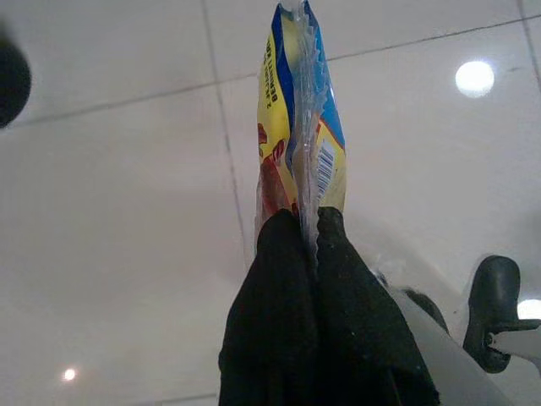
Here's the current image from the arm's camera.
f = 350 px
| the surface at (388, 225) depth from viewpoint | 57.8 cm |
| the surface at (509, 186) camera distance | 55.8 cm |
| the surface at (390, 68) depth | 57.9 cm |
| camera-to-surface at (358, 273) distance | 6.8 cm |
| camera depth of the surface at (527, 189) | 55.6 cm |
